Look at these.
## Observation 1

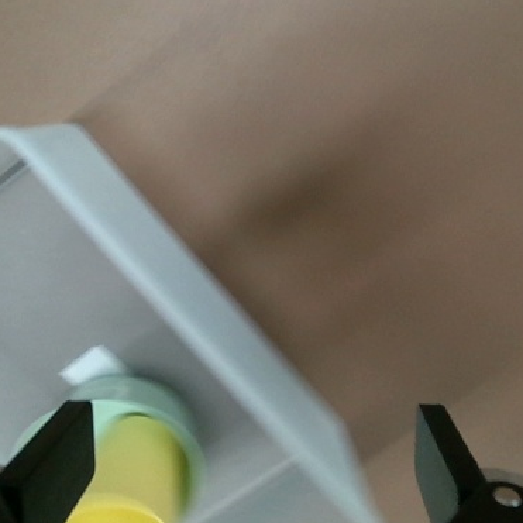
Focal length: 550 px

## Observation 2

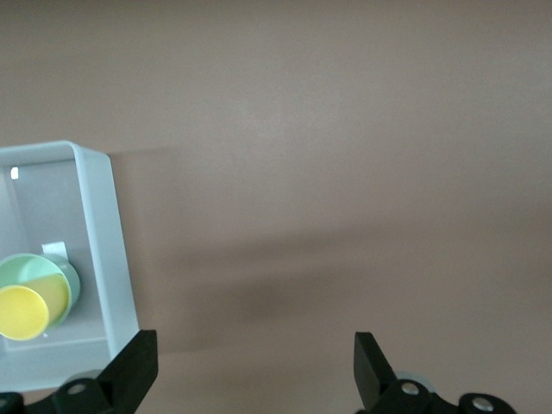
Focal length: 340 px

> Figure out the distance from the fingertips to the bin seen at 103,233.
Approx. 36 cm
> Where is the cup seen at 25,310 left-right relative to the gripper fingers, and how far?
Left: 33 cm
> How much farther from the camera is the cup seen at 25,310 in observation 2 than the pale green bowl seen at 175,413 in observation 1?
7 cm
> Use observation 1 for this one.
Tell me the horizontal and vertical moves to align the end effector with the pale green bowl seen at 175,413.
Left: 7 cm and down: 10 cm
